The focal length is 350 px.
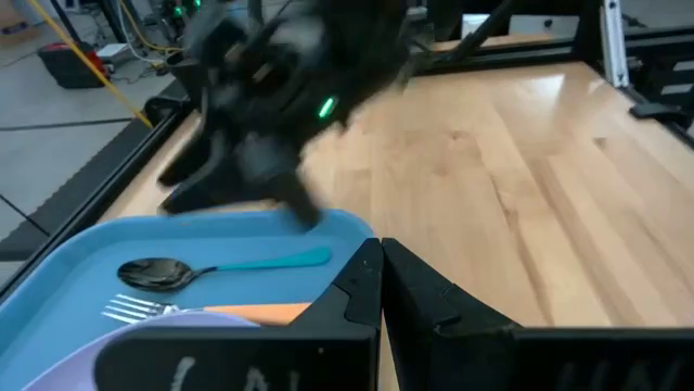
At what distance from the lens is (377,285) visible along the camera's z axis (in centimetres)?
7.5

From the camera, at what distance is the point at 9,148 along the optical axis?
2582 millimetres

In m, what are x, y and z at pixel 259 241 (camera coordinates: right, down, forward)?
(-0.098, 0.046, 0.382)

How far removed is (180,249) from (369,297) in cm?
37.5

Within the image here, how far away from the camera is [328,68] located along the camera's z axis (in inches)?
7.57

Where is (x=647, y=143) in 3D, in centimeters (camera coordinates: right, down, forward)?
(37.2, -6.9, 43.2)

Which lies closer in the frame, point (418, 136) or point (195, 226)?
point (195, 226)

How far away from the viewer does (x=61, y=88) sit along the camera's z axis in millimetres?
3492

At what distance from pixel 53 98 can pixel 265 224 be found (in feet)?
13.59

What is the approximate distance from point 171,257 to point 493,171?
0.39m

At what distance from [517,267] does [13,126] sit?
156.43 inches

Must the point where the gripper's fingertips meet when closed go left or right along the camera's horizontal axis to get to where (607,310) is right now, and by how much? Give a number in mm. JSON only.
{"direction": "right", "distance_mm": 198}

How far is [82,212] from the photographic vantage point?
0.44 m

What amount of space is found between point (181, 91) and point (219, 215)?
40.8 cm

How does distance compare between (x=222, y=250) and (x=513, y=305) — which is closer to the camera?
(x=513, y=305)

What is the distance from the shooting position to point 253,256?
0.37 m

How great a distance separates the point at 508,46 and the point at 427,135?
1.116ft

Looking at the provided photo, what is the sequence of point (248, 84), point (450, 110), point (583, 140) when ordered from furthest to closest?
point (450, 110)
point (583, 140)
point (248, 84)

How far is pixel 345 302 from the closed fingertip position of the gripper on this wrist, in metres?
0.04

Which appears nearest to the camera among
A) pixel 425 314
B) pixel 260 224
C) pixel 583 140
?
pixel 425 314

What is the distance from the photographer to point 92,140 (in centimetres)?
253.2

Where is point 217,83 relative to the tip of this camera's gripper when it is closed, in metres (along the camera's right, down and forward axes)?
(-0.088, -0.088, 0.097)

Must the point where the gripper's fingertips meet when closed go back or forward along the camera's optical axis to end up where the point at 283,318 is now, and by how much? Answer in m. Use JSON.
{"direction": "forward", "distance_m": 0.184}

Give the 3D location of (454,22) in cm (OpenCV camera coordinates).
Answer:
(26.0, -43.7, 86.1)

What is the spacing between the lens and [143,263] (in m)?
0.35

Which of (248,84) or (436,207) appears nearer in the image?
(248,84)

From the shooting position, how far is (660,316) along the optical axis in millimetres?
270
